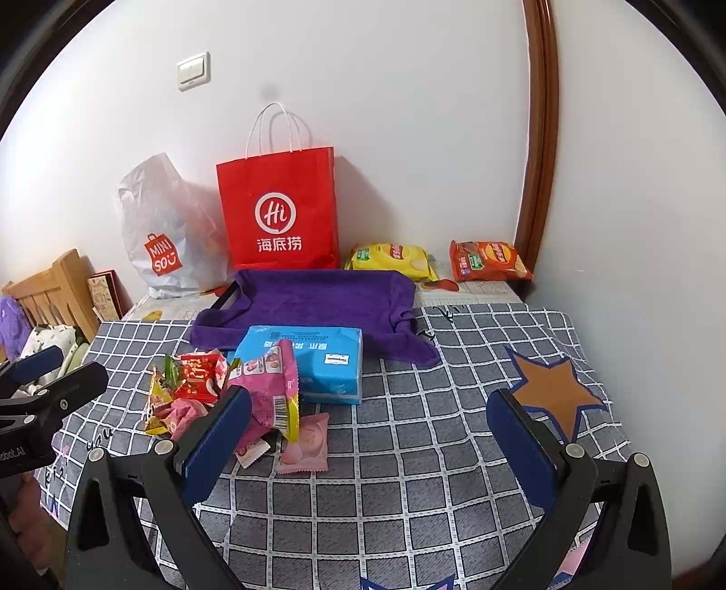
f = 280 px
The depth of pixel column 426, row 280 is 22.9 inches.
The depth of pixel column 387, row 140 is 20.5 inches.
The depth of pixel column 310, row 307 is 19.3 inches.
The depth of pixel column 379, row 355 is 15.3 inches.
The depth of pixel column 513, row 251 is 23.6 inches.
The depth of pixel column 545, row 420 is 10.7 inches.
